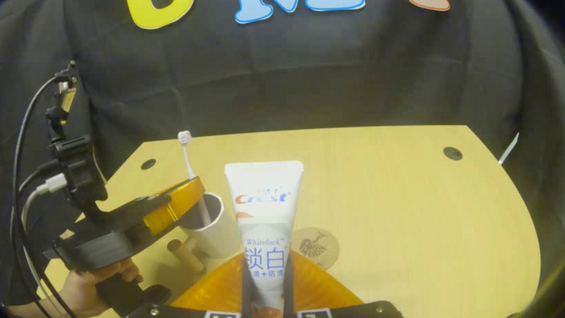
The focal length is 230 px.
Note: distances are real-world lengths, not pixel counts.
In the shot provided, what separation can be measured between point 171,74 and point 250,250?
0.725 metres

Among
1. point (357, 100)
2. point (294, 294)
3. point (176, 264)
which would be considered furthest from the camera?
point (357, 100)

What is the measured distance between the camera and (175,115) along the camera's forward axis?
0.711 meters

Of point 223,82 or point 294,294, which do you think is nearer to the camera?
point 294,294

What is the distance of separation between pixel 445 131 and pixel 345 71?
335mm

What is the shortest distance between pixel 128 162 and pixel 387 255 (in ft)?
2.397

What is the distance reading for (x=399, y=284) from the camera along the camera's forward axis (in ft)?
0.708

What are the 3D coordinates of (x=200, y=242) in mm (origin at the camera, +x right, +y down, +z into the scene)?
(-104, 123, 252)

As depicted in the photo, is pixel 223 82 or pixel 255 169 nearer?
pixel 255 169

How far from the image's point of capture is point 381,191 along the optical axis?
0.365 metres

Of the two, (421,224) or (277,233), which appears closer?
(277,233)

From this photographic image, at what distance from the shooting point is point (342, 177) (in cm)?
41.2

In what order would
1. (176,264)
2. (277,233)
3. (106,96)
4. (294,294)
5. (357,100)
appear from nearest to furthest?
(294,294)
(277,233)
(176,264)
(357,100)
(106,96)

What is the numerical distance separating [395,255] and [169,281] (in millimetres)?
334

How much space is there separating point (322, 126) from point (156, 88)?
58.6 centimetres

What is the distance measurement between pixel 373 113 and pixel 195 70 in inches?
21.90

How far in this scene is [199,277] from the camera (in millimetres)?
260

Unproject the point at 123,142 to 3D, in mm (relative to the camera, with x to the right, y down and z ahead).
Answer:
(-717, -90, 815)

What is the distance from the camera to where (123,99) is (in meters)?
0.687

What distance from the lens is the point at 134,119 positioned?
73.8 centimetres

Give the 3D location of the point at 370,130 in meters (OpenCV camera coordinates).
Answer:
(0.233, -0.084, 0.547)

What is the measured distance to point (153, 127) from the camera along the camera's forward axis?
0.751 m

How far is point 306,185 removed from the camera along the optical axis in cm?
40.8
